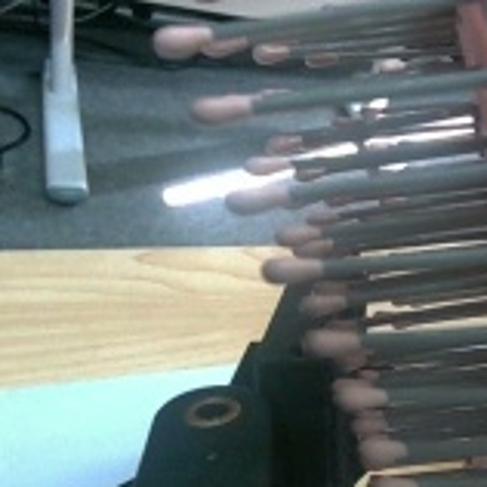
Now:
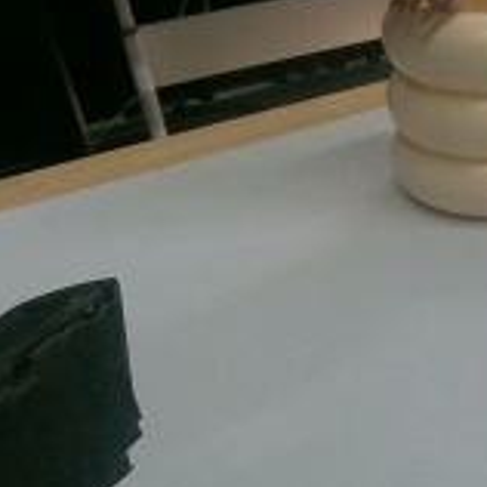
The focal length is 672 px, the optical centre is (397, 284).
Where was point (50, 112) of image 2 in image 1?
out of view
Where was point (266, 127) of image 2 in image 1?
[80, 299]
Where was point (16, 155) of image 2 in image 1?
out of view
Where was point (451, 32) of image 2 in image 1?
out of view
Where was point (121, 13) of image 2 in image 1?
out of view
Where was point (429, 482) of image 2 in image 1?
out of view
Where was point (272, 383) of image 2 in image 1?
out of view
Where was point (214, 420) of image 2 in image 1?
out of view
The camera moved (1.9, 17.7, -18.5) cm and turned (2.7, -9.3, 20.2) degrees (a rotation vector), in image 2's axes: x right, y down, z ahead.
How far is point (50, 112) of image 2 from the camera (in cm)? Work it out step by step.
Same point in image 1: out of view, so can't triangulate
Depth by eye: about 152.4 cm
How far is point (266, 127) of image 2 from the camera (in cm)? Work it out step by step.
Same point in image 1: (80, 299)
Lens distortion: small
Without the rotation = (80, 299) rotated by (-2.7, 9.3, -20.2) degrees = (230, 413)
Disparity in y = 413 - 127 = 286 px
Pixels from centre = 413 - 284 = 129 px
Depth = (focal length * move down - pixels from centre * move ahead) / disparity = (672 * 17.7 - 129 * (-18.5)) / 286 = (11894.4 - (-2386.5)) / 286 = 14280.9 / 286 = 49.9 cm
